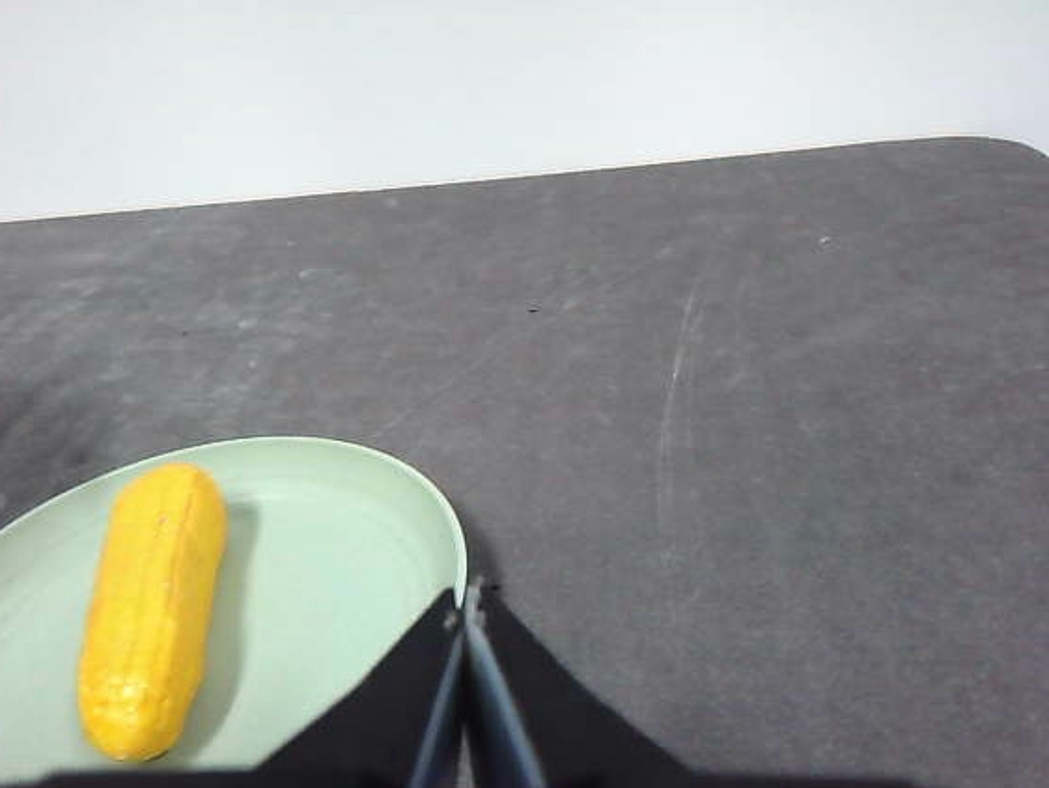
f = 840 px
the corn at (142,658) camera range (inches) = 10
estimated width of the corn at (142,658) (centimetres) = 4
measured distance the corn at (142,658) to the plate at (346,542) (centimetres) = 10
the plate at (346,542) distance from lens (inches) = 13
